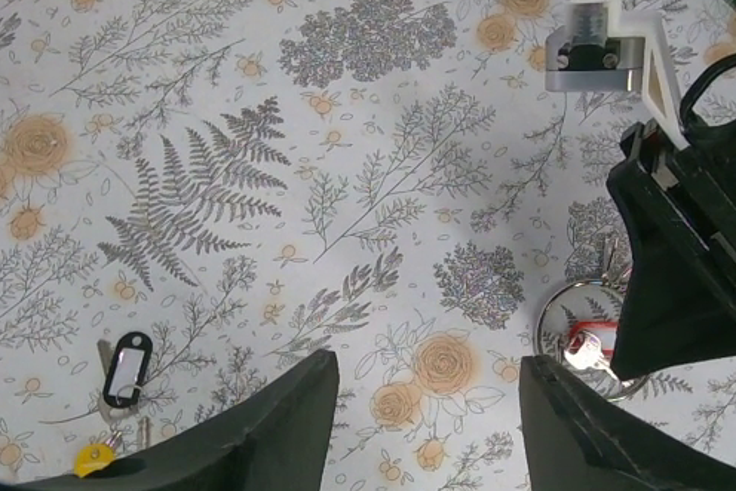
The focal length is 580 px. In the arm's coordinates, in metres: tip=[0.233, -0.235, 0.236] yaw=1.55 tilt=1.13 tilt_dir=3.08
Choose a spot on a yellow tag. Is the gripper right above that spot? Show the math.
Yellow tag: at (91, 453)
Where the gripper would land: (399, 411)
Gap right in the image ≈ -0.184 m
Gap up in the image ≈ -0.027 m
Image right, in the arm's axes = (cos(yaw), sin(yaw)) = (cos(1.55), sin(1.55)) = (0.021, 1.000)
Image up, in the arm's axes = (-sin(yaw), cos(yaw)) = (-1.000, 0.021)
Move = gap right × image right + gap up × image up = -0.184 × (0.021, 1.000) + (-0.027) × (-1.000, 0.021) = (0.023, -0.185) m
Goal = tip + move = (0.233, -0.235) + (0.023, -0.185) = (0.256, -0.420) m
Length of the move = √(0.023² + (-0.185)²) = 0.186 m
Lined up (within 0.02 m)? 0.186 ≥ 0.02, so no
